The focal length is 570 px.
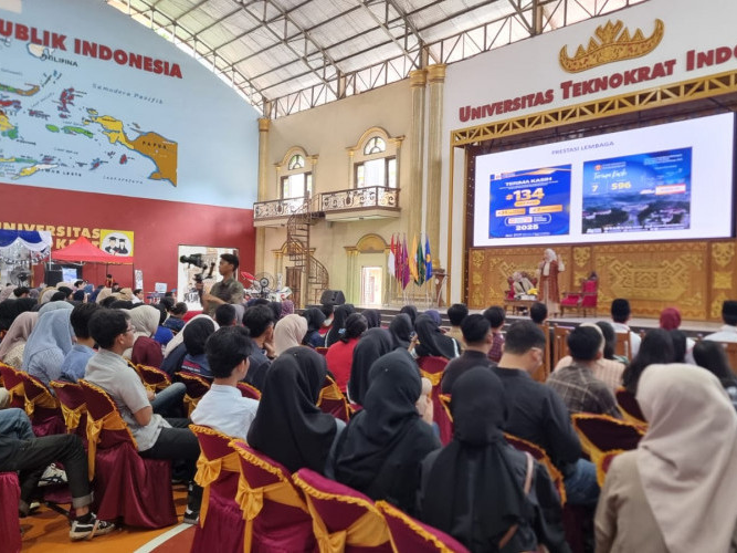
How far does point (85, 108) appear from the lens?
14.7 m

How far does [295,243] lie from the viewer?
16.5 m

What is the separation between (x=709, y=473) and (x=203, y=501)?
1.88 metres

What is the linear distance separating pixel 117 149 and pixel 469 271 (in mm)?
9926

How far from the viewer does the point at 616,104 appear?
9660 mm

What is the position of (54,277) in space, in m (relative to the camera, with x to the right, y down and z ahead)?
(-6.91, 0.01, 12.52)

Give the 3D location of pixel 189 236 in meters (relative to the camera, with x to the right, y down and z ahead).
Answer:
(-5.22, -1.18, 16.58)

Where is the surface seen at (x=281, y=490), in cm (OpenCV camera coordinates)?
(-29, 72, 191)

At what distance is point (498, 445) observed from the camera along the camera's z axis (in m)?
1.47

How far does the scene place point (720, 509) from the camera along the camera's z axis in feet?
4.19

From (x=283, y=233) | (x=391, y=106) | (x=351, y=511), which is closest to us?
(x=351, y=511)

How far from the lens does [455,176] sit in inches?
491

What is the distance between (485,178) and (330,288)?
226 inches

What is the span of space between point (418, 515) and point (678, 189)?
358 inches

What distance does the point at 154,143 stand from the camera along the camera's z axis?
51.5 ft

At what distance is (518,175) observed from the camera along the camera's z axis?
36.9ft

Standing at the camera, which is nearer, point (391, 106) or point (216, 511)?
point (216, 511)

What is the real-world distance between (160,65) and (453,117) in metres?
8.70

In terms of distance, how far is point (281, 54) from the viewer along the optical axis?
16.6 metres

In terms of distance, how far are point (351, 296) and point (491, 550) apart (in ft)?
45.1

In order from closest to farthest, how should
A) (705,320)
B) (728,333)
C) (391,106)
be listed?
(728,333), (705,320), (391,106)

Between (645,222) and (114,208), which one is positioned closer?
(645,222)

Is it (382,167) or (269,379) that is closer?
(269,379)
